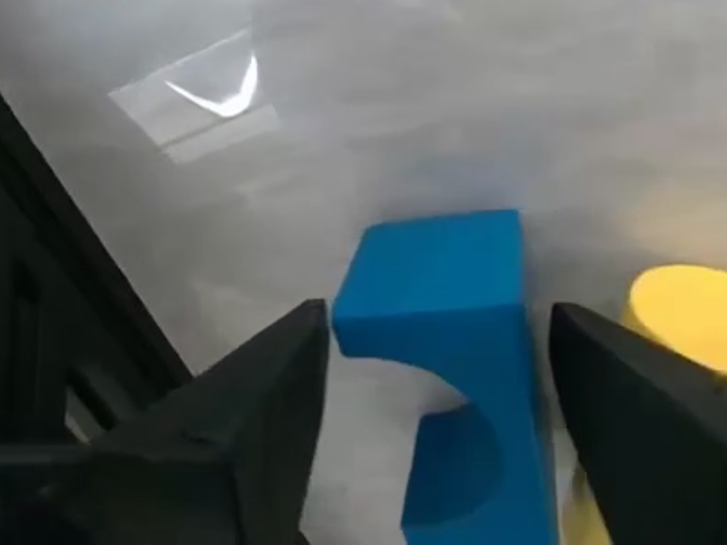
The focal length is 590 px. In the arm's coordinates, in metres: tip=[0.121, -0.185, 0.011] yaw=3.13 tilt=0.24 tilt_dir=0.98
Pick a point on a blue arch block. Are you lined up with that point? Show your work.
Blue arch block: pixel (441, 336)
Where the gripper would land: (442, 325)
Offset right in the picture ≈ 0.000 m
Offset up in the picture ≈ 0.008 m
Picture right, in the arm's axes = (cos(yaw), sin(yaw)) = (cos(3.13), sin(3.13)) = (-1.000, 0.012)
Picture up, in the arm's axes = (-sin(yaw), cos(yaw)) = (-0.012, -1.000)
Move = offset right × picture right + offset up × picture up = 0.000 × (-1.000, 0.012) + 0.008 × (-0.012, -1.000) = (0.000, -0.008) m
Goal = tip + move = (0.121, -0.185) + (0.000, -0.008) = (0.121, -0.193) m
Length of the move = √(0.000² + (-0.008)²) = 0.008 m
Lined up (within 0.02 m)? 0.008 < 0.02, so yes
